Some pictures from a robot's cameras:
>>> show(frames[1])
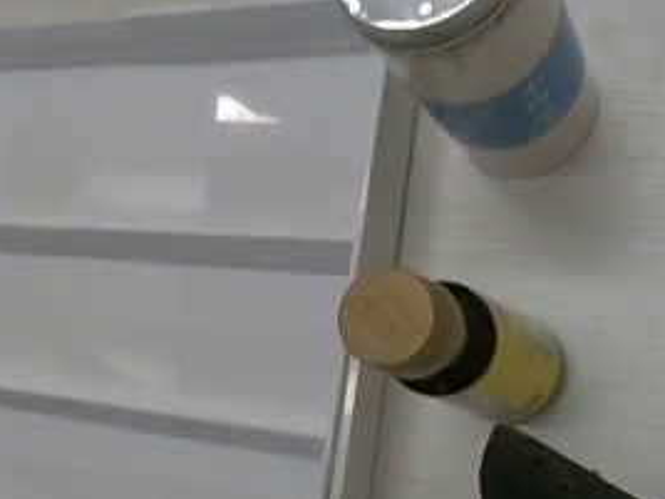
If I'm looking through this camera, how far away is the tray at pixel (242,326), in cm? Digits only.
44.5
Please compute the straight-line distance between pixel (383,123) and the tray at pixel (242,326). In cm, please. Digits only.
11.3
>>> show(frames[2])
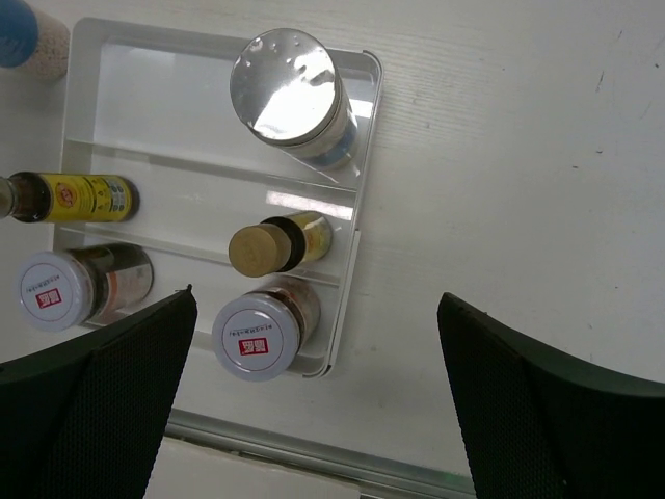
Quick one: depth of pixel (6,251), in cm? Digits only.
41.6
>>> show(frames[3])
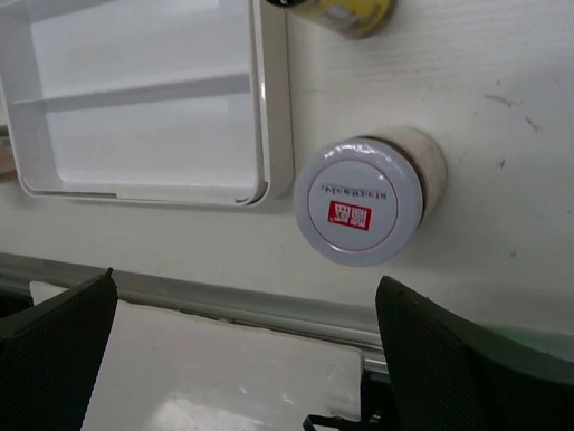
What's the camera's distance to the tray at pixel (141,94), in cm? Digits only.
36.2
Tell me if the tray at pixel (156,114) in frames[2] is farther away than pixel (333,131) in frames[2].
yes
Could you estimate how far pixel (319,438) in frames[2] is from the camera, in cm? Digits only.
40.0
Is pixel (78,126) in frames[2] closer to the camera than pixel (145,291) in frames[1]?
yes
